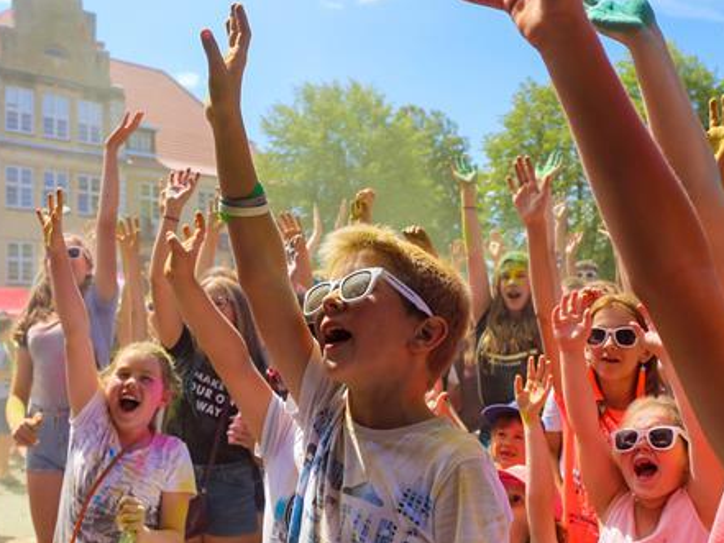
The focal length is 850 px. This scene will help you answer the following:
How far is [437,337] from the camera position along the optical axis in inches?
80.5

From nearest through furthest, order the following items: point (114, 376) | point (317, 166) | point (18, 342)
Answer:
point (114, 376)
point (18, 342)
point (317, 166)

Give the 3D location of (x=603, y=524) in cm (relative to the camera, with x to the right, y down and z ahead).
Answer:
(83, 87, 290)

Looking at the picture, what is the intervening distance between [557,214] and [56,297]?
3638 millimetres

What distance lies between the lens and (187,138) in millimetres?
44911

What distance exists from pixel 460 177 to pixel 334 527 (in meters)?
3.47

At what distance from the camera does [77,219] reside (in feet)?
123

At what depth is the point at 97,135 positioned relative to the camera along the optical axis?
1519 inches

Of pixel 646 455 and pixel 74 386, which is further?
pixel 74 386

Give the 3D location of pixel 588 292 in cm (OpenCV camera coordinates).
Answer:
(88, 8, 330)

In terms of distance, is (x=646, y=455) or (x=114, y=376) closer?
(x=646, y=455)

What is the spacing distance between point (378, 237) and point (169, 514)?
5.66 ft

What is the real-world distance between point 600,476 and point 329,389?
125 centimetres

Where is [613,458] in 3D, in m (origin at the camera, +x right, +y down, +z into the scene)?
(0.87, 0.65, 2.92)

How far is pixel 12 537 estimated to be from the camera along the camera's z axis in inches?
297

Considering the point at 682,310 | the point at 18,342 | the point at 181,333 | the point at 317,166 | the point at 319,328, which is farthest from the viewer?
the point at 317,166

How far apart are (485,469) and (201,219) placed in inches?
71.7

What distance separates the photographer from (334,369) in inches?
75.4

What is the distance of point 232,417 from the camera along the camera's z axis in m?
4.03

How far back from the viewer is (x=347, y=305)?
6.34 ft

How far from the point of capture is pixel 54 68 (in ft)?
121

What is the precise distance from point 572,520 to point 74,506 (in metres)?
1.96

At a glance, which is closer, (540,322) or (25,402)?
(540,322)
